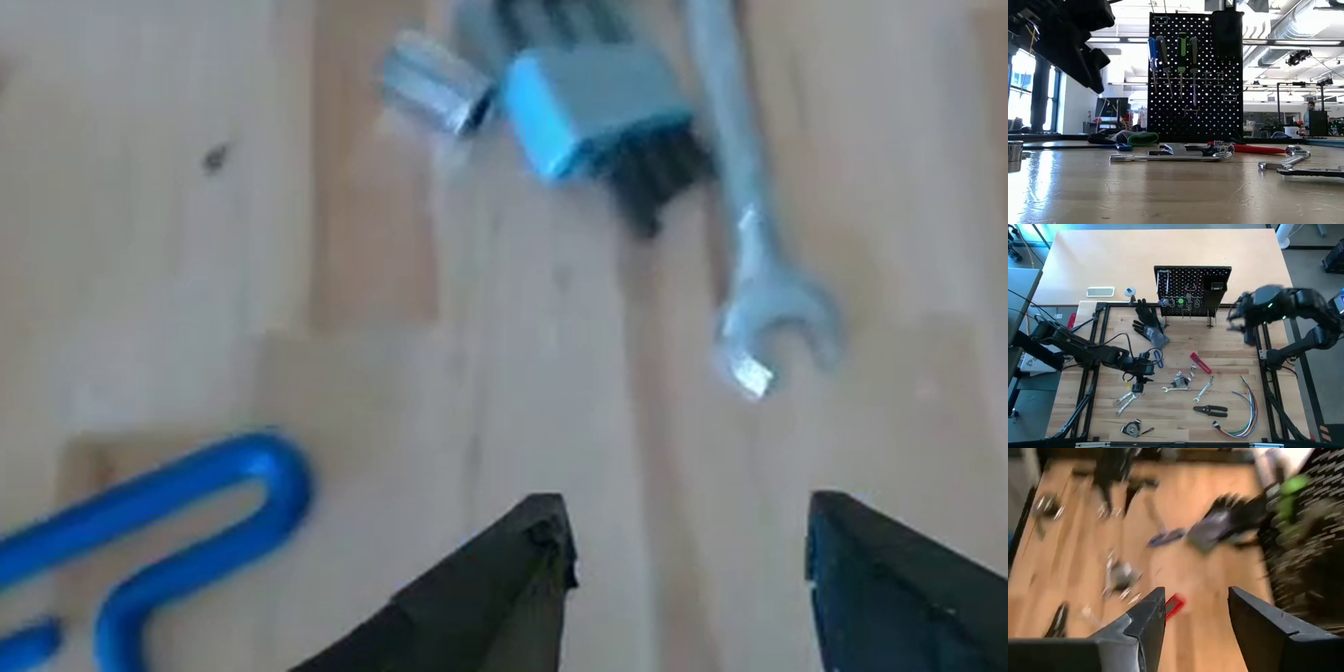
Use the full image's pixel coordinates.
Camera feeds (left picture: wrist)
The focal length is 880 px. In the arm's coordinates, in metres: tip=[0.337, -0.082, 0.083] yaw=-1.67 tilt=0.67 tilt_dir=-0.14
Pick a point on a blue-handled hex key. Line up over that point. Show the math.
Blue-handled hex key: at (9, 659)
Going straight down, the gripper lands at: (653, 595)
Offset right in the image ≈ -0.133 m
Offset up in the image ≈ -0.014 m
Image right, in the arm's axes = (cos(yaw), sin(yaw)) = (cos(-1.67), sin(-1.67)) = (-0.099, -0.995)
Image up, in the arm's axes = (-sin(yaw), cos(yaw)) = (0.995, -0.099)
Move = offset right × image right + offset up × image up = -0.133 × (-0.099, -0.995) + (-0.014) × (0.995, -0.099) = (-0.001, 0.134) m
Target = tip + move = (0.337, -0.082) + (-0.001, 0.134) = (0.336, 0.052) m
Distance to move = √((-0.001)² + 0.134²) = 0.134 m
Lined up before moving (within 0.02 m)? 0.134 ≥ 0.02, so no
